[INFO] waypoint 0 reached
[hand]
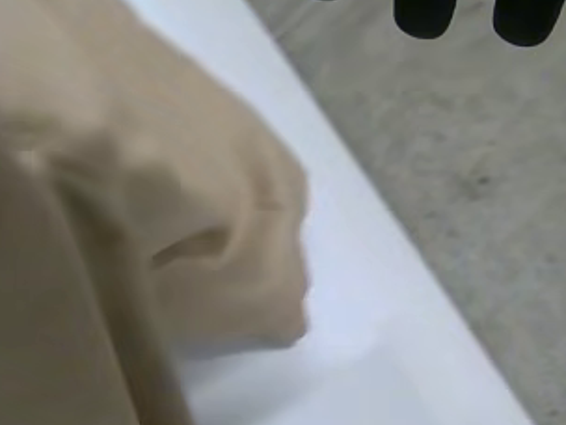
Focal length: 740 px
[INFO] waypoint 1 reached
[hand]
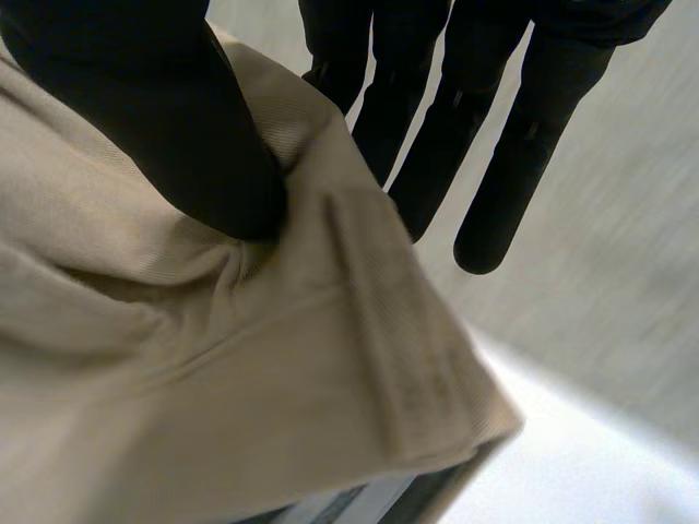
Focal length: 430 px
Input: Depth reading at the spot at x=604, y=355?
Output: 48.1cm
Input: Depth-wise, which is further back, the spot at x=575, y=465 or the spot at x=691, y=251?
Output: the spot at x=691, y=251
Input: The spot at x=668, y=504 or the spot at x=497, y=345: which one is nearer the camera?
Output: the spot at x=668, y=504
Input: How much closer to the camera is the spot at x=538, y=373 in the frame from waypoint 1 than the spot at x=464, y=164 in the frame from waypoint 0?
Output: 8.8cm
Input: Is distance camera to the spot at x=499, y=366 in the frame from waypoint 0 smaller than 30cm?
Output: no
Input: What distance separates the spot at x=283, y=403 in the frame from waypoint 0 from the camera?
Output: 32.3cm
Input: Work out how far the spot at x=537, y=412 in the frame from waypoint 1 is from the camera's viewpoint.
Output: 42.2cm
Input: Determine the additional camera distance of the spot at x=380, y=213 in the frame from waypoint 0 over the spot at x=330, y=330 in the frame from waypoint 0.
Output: 20.0cm
